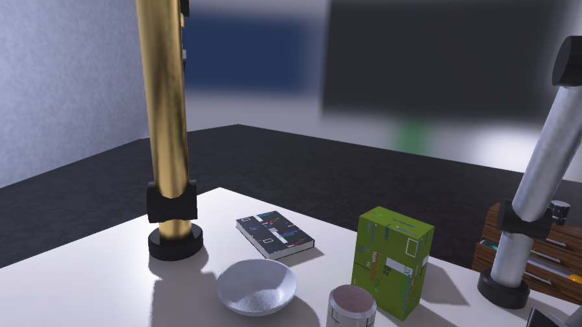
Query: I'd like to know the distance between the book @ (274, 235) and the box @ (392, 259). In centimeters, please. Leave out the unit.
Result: 28.7
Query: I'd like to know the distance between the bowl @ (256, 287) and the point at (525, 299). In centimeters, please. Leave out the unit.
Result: 46.4
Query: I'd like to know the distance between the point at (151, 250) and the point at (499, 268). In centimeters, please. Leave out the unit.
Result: 65.4
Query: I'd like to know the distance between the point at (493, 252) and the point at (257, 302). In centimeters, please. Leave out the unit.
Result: 161.2
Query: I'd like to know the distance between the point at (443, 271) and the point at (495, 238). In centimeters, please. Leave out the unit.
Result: 135.1
